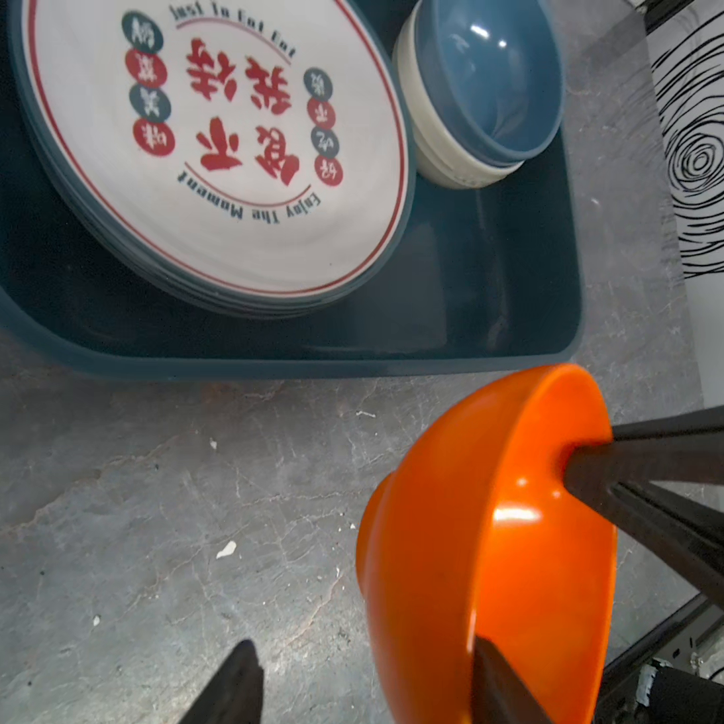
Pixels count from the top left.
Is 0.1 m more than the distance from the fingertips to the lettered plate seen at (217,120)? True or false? False
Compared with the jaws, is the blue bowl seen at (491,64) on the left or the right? right
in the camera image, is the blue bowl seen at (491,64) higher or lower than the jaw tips Higher
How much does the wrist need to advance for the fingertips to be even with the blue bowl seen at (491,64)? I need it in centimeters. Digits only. 31.6
